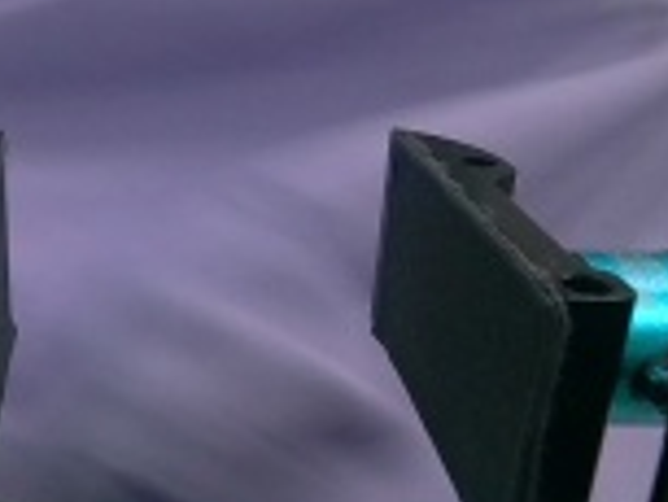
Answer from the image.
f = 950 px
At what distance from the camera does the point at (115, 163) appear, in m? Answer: 0.180 m, roughly.
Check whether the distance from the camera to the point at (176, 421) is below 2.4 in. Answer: no
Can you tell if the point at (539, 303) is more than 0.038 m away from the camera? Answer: yes
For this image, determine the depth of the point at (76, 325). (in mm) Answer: It's about 157 mm away.
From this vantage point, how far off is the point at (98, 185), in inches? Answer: Its depth is about 6.9 in.
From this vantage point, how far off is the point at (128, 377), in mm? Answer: I'd estimate 153 mm.
